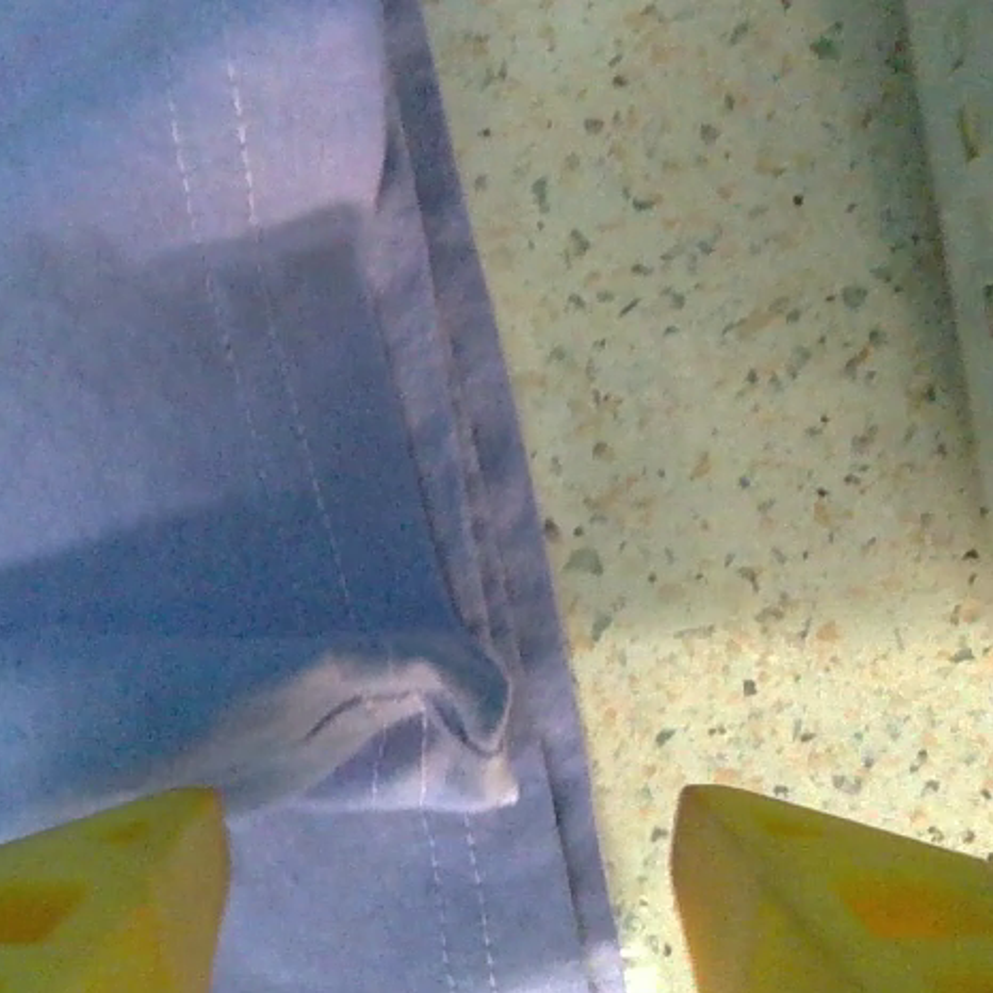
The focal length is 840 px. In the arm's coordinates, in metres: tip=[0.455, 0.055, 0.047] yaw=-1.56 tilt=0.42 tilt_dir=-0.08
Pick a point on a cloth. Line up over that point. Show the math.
Cloth: at (143, 499)
Going straight down, the gripper lands at: (443, 764)
Gap right in the image ≈ -0.042 m
Gap up in the image ≈ 0.037 m
Image right, in the arm's axes = (cos(yaw), sin(yaw)) = (cos(-1.56), sin(-1.56)) = (0.011, -1.000)
Image up, in the arm's axes = (-sin(yaw), cos(yaw)) = (1.000, 0.011)
Move = gap right * image right + gap up * image up = -0.042 * (0.011, -1.000) + 0.037 * (1.000, 0.011) = (0.037, 0.042) m
Goal = tip + move = (0.455, 0.055) + (0.037, 0.042) = (0.492, 0.097) m
Distance to move = sqrt(0.037^2 + 0.042^2) = 0.056 m
Lined up before the move (within 0.02 m)? 0.056 >= 0.02, so no
